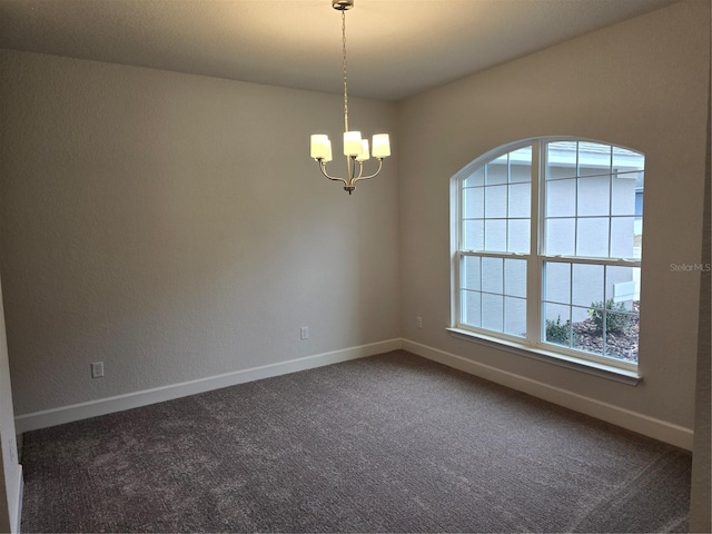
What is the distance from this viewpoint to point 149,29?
3146 mm

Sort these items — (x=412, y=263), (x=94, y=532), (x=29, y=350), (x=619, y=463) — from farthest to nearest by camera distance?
(x=412, y=263)
(x=29, y=350)
(x=619, y=463)
(x=94, y=532)

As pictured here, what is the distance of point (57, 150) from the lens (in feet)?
11.8

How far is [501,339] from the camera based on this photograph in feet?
14.3

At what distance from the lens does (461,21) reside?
3.14m

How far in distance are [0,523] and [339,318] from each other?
3.35 meters

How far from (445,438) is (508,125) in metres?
2.56

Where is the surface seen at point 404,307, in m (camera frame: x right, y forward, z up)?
(0.54, 5.44, -0.45)

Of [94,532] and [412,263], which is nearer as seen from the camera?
[94,532]

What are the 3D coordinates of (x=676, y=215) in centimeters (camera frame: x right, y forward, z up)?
(200, 303, 32)

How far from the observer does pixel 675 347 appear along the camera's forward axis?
309cm

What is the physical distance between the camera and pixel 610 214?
138 inches

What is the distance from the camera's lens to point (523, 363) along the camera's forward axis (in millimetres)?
4078

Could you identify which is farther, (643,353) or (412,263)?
(412,263)

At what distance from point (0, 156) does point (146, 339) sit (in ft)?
5.56

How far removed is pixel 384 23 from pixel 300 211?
6.65ft

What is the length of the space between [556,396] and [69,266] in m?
3.89

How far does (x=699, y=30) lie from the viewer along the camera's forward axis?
286cm

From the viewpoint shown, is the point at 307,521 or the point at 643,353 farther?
the point at 643,353

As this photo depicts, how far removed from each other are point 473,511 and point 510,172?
2.83 metres

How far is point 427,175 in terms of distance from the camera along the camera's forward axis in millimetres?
4945

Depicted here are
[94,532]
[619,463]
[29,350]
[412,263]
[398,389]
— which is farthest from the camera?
[412,263]

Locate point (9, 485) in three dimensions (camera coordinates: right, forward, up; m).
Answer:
(-1.57, 2.21, -0.99)
